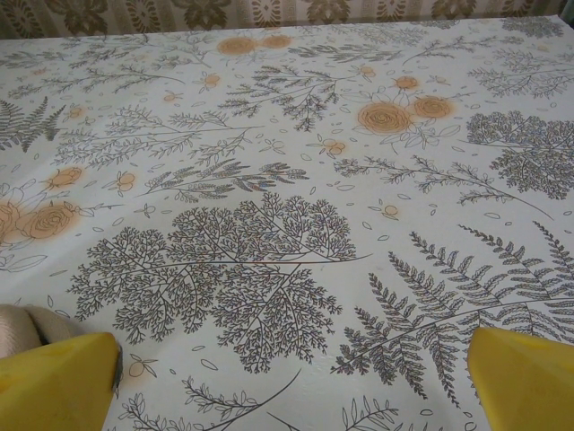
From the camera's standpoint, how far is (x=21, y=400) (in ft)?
0.20

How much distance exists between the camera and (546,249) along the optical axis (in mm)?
190

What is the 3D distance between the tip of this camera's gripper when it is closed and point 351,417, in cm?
7.3

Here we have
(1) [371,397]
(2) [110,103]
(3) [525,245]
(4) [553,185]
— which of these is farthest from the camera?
(2) [110,103]

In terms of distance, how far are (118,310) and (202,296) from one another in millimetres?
43

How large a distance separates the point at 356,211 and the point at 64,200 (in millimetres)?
190

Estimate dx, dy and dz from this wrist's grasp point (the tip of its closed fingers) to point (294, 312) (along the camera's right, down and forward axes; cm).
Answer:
(0.1, 1.3, 8.0)

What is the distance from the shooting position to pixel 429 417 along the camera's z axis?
0.14 meters

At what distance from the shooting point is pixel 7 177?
24.4 cm

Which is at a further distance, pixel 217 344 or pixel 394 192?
pixel 394 192

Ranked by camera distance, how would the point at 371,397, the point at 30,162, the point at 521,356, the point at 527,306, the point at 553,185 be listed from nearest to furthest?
1. the point at 521,356
2. the point at 371,397
3. the point at 527,306
4. the point at 553,185
5. the point at 30,162

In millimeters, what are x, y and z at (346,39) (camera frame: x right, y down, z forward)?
(58, -179, 355)

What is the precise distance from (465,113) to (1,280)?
1.068ft

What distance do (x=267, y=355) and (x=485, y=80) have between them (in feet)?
0.94

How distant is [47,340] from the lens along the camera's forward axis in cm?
15.2

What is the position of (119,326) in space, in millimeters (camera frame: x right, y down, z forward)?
(-84, 55, 172)

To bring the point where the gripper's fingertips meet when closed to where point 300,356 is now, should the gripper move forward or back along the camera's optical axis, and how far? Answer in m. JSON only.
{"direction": "forward", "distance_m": 0.066}

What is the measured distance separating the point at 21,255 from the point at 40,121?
5.50 inches

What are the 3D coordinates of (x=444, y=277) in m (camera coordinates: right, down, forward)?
(0.081, 0.032, 0.182)

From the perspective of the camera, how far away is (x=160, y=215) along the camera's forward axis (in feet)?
0.71

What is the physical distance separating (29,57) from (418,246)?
1.374ft

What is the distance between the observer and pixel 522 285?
177mm

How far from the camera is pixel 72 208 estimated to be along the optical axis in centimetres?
22.3

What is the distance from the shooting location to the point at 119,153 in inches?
10.07

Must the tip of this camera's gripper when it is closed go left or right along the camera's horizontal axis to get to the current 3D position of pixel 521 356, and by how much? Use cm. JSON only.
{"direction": "right", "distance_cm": 4.8}

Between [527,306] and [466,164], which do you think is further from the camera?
[466,164]

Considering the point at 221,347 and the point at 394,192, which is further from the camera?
the point at 394,192
